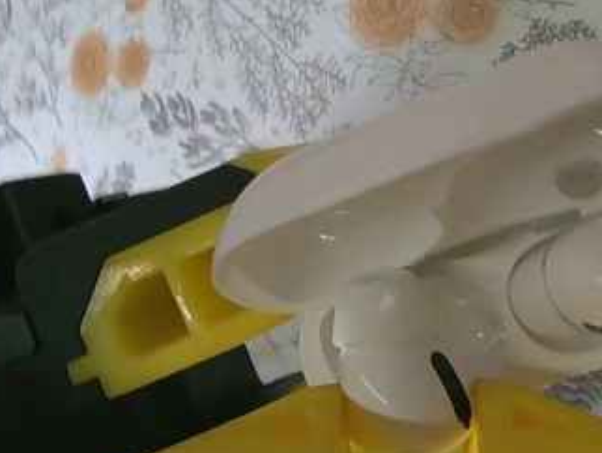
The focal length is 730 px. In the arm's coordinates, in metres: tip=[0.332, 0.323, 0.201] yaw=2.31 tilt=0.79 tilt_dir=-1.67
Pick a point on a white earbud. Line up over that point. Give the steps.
White earbud: pixel (399, 377)
Where the gripper would land: (409, 423)
Gap right in the image ~ 0.004 m
Gap up in the image ~ 0.007 m
Image right, in the arm's axes = (cos(yaw), sin(yaw)) = (cos(2.31), sin(2.31)) = (-0.674, 0.739)
Image up, in the arm's axes = (-sin(yaw), cos(yaw)) = (-0.739, -0.674)
Move = gap right * image right + gap up * image up = 0.004 * (-0.674, 0.739) + 0.007 * (-0.739, -0.674) = (-0.008, -0.002) m
New position = tip + move = (0.332, 0.323) + (-0.008, -0.002) = (0.324, 0.321) m
Length of the move = sqrt((-0.008)**2 + (-0.002)**2) = 0.008 m
Lined up already (within 0.02 m)? 0.008 < 0.02, so yes
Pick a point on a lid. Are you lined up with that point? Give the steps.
Lid: pixel (507, 148)
Where the gripper would land: (409, 423)
Gap right in the image ~ 0.020 m
Gap up in the image ~ 0.033 m
Image right, in the arm's axes = (cos(yaw), sin(yaw)) = (cos(2.31), sin(2.31)) = (-0.674, 0.739)
Image up, in the arm's axes = (-sin(yaw), cos(yaw)) = (-0.739, -0.674)
Move = gap right * image right + gap up * image up = 0.020 * (-0.674, 0.739) + 0.033 * (-0.739, -0.674) = (-0.038, -0.007) m
New position = tip + move = (0.332, 0.323) + (-0.038, -0.007) = (0.294, 0.316) m
Length of the move = sqrt((-0.038)**2 + (-0.007)**2) = 0.039 m
Lined up (within 0.02 m)? 0.039 >= 0.02, so no
